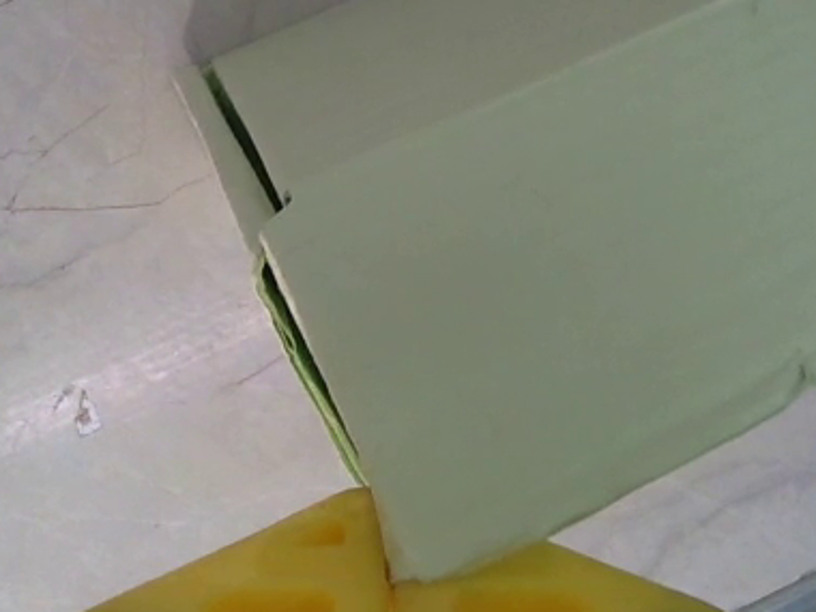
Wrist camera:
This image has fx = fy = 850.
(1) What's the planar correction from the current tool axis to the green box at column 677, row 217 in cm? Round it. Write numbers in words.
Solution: Right three centimetres, up three centimetres.
